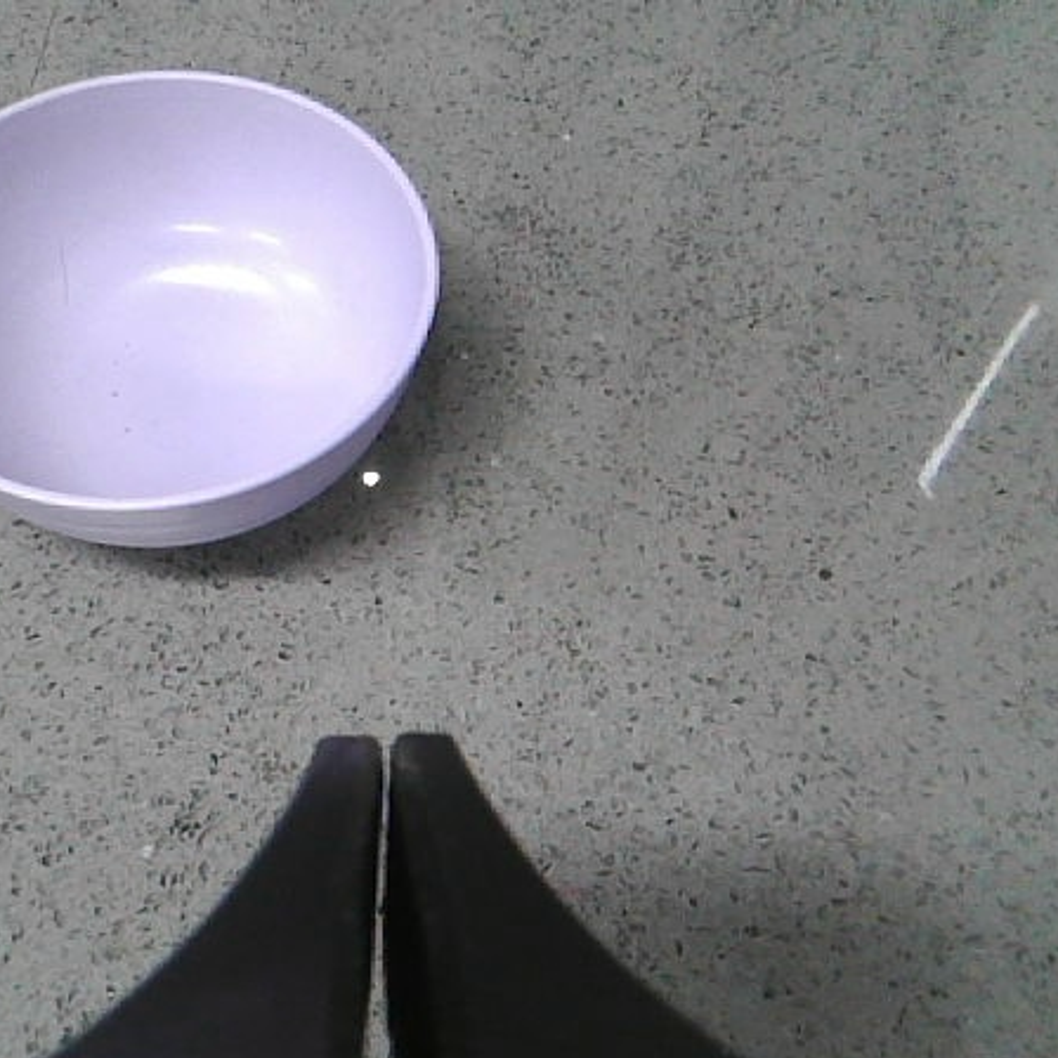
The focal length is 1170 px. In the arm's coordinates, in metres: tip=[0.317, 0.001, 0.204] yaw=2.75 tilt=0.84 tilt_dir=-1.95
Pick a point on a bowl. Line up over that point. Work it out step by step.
Bowl: pixel (145, 301)
Spot straight below the gripper: (382, 981)
Error right in the image ~ -0.067 m
Error up in the image ~ 0.176 m
Image right, in the arm's axes = (cos(yaw), sin(yaw)) = (cos(2.75), sin(2.75)) = (-0.924, 0.382)
Image up, in the arm's axes = (-sin(yaw), cos(yaw)) = (-0.382, -0.924)
Move = error right * image right + error up * image up = -0.067 * (-0.924, 0.382) + 0.176 * (-0.382, -0.924) = (-0.005, -0.188) m
Target = tip + move = (0.317, 0.001) + (-0.005, -0.188) = (0.312, -0.187) m
Distance to move = sqrt((-0.005)**2 + (-0.188)**2) = 0.188 m
Lined up already (within 0.02 m)? 0.188 >= 0.02, so no
